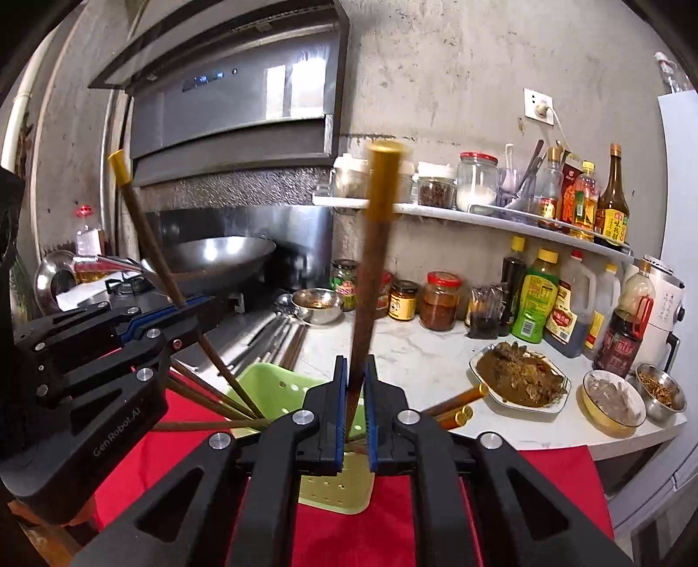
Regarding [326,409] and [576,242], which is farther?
[576,242]

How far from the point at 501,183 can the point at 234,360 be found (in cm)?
65.7

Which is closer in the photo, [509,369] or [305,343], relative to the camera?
[509,369]

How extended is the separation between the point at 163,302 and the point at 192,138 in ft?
1.706

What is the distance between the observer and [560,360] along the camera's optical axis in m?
0.508

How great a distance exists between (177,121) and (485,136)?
3.079 ft

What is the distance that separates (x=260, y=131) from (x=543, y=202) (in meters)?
0.735

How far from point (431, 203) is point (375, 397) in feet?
1.678

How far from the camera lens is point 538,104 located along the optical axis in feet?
1.390

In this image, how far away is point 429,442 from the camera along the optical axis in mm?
64

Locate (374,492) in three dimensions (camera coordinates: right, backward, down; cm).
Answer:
(2.5, -25.2, 22.6)

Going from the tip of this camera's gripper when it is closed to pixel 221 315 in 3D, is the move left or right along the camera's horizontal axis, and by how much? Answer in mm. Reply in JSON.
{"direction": "left", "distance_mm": 77}

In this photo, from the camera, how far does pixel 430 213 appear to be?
0.498 meters

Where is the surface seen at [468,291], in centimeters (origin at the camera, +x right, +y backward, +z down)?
(30.7, -66.4, -1.7)

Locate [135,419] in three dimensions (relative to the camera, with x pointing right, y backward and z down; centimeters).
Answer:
(-7.2, -6.1, 4.1)

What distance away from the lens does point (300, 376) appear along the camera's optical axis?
26.5cm

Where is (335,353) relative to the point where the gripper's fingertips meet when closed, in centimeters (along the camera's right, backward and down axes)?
(-3.5, -40.0, 7.4)

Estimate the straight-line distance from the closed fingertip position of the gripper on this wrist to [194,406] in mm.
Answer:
350

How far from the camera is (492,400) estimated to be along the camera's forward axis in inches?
15.86

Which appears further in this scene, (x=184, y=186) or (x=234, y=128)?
(x=184, y=186)

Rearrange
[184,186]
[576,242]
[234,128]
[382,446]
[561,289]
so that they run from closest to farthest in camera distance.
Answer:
[382,446] < [576,242] < [561,289] < [234,128] < [184,186]

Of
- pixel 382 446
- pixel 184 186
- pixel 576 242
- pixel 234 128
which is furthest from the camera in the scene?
pixel 184 186

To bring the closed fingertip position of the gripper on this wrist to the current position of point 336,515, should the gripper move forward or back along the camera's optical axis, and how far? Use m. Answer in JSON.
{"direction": "forward", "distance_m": 0.093}

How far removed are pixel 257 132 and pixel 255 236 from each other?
0.312m

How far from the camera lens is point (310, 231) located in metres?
0.712

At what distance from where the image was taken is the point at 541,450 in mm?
282

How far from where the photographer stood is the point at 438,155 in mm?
562
